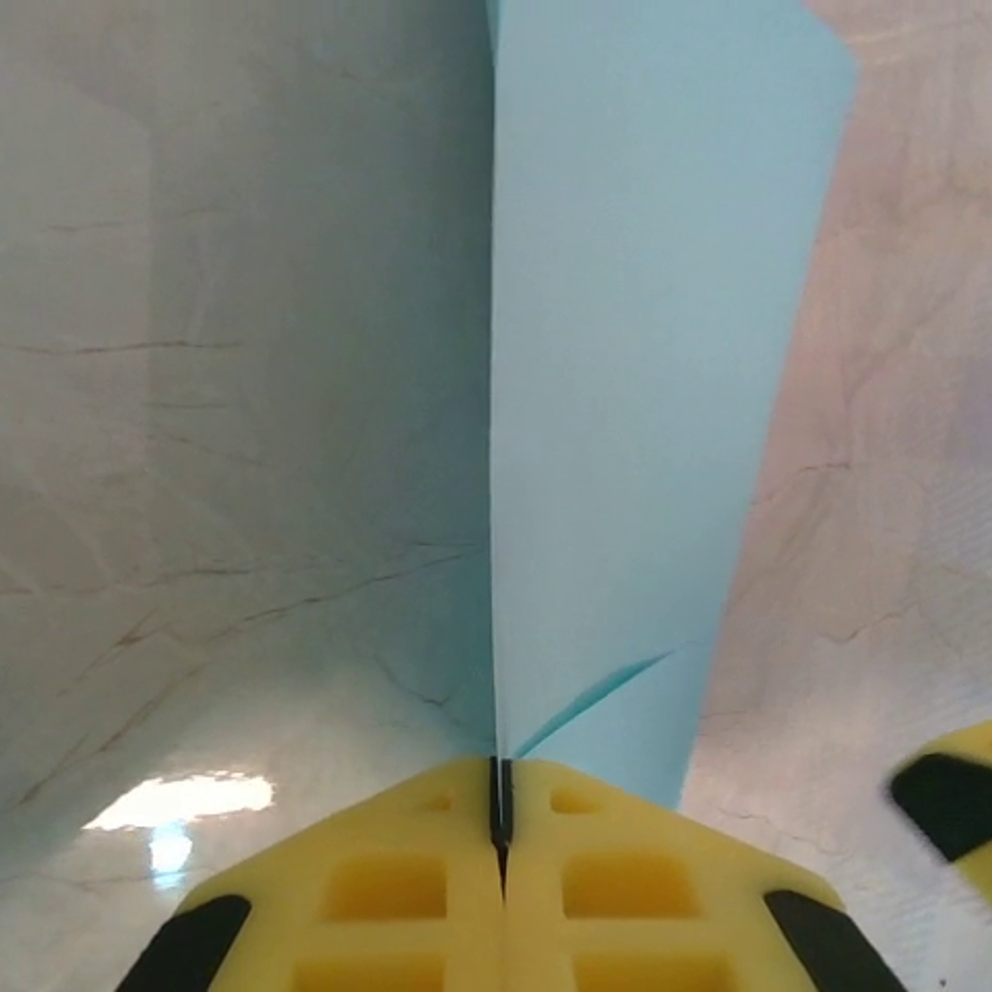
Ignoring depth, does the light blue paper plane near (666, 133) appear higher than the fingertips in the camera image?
Yes.
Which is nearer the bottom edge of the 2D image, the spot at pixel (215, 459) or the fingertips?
The fingertips.
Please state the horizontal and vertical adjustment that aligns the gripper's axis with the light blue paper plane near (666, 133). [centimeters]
2.8 cm right, 6.8 cm up.
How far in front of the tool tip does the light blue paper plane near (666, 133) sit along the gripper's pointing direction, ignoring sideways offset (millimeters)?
79 mm.
